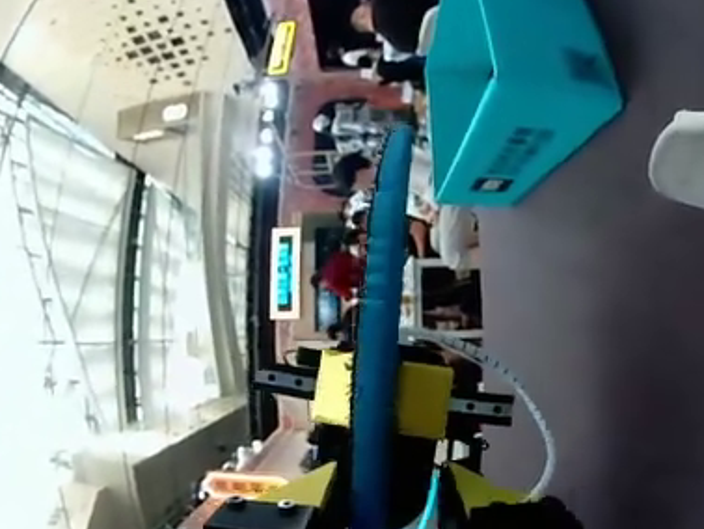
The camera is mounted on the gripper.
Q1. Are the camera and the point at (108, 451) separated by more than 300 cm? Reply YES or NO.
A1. YES

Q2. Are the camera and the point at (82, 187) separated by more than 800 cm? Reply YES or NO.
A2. NO

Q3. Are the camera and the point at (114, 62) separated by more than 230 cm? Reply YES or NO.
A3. YES

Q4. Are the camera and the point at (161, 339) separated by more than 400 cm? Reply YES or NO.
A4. YES

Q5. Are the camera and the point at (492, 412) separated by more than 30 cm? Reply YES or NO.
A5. NO

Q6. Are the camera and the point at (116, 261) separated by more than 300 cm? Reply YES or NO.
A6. YES

